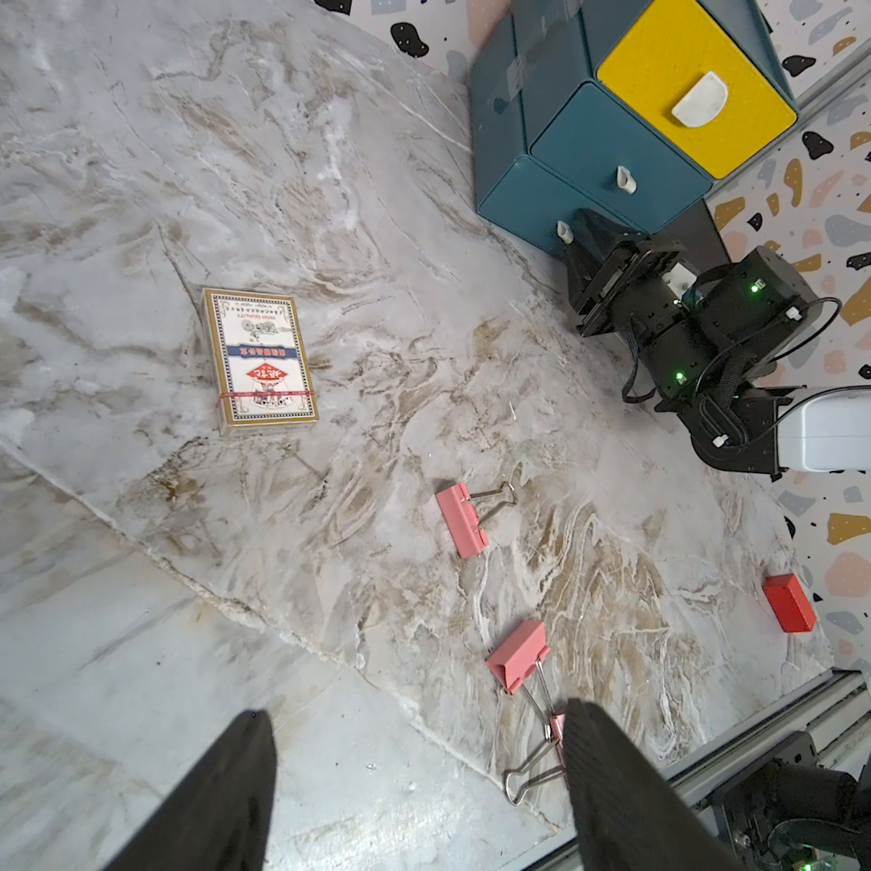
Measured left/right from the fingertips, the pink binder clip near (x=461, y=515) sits 0.03 metres to the right.
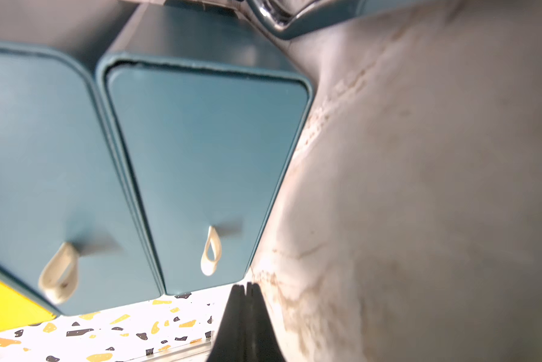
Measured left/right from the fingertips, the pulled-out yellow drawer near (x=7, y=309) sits 0.15 metres to the left.
